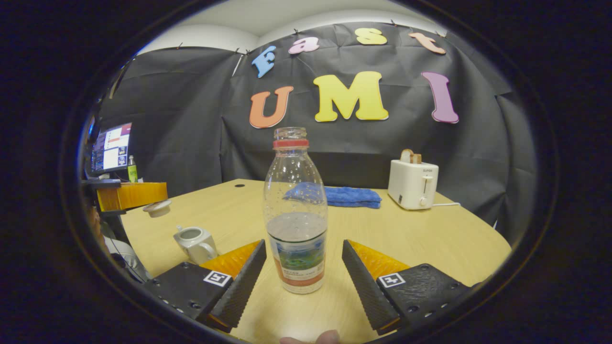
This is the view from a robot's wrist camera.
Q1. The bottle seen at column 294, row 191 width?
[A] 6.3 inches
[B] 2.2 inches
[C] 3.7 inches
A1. [B]

